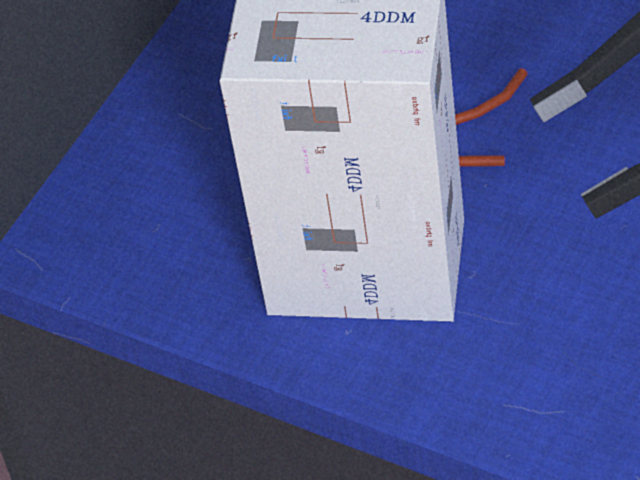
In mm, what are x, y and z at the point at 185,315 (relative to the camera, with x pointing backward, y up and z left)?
(-1198, -40, 71)

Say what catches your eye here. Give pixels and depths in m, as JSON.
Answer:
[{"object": "box", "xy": [347, 155], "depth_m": 1.083}]

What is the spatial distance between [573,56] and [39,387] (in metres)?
0.366

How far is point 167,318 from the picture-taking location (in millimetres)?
1198

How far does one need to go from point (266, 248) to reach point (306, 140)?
0.291 ft

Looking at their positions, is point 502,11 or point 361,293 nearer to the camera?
point 361,293

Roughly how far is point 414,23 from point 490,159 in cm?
19.1

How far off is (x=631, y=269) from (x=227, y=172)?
0.758 ft

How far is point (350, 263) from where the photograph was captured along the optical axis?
1.149 m

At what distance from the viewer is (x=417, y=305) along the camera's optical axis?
3.838 ft

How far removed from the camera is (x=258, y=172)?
110.1 cm

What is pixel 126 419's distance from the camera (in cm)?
146.0

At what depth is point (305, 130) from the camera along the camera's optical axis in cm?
107.3

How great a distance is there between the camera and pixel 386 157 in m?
1.081

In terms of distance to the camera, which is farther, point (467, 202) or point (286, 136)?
point (467, 202)

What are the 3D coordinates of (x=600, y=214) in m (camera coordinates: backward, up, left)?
(-1.065, 0.012, -0.131)

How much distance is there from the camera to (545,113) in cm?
112.7

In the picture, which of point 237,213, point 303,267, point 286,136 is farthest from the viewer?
point 237,213
